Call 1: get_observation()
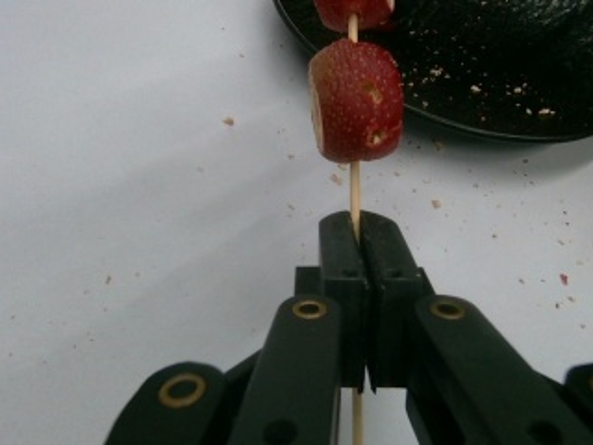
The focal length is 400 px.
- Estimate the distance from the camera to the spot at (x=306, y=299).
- Approx. 75 millimetres
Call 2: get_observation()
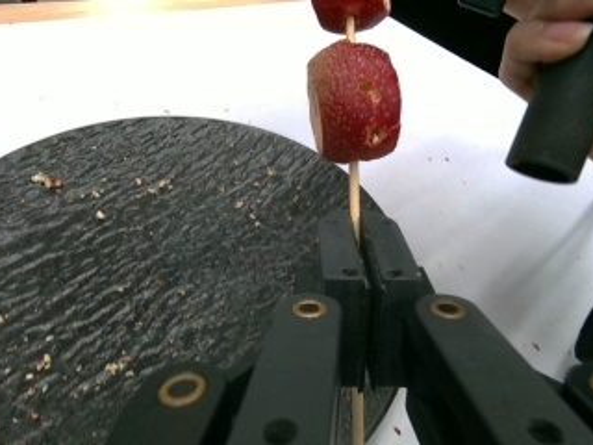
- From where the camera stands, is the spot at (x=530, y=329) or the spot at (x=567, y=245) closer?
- The spot at (x=530, y=329)
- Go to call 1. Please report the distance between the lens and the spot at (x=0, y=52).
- Approx. 184 millimetres
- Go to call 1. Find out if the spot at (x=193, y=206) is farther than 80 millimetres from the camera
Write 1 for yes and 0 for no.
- 1
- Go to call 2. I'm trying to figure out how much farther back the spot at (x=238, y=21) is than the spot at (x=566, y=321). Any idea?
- Approx. 208 millimetres
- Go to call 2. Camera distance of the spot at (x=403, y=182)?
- Approx. 275 millimetres
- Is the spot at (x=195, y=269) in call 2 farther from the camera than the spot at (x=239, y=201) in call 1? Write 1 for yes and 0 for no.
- 1
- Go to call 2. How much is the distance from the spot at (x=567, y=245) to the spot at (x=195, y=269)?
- Approx. 234 millimetres
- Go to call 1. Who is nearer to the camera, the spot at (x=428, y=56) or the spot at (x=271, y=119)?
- The spot at (x=271, y=119)
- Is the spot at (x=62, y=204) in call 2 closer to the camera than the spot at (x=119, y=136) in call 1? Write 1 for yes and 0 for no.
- 0
